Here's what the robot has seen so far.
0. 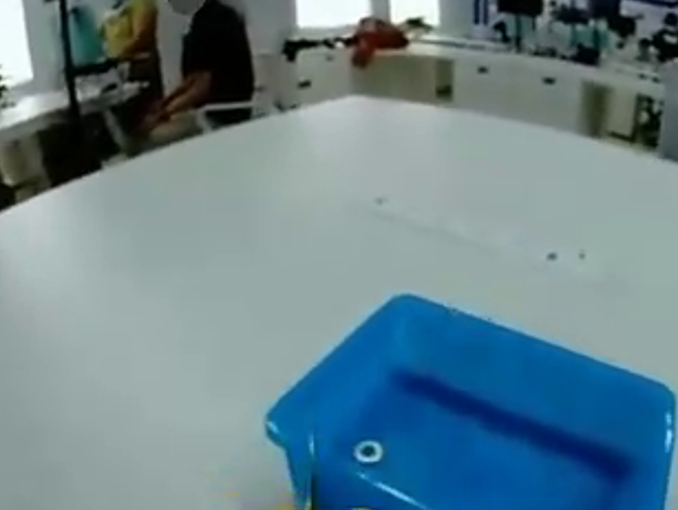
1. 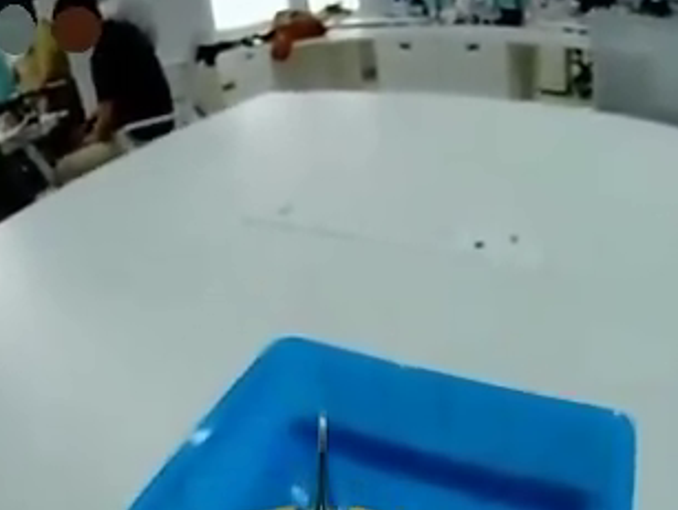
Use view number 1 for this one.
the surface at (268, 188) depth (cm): 53.3
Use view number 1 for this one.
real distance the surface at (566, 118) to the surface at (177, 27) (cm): 372.1
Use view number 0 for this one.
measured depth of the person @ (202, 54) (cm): 188.3
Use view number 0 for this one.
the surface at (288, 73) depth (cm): 338.0
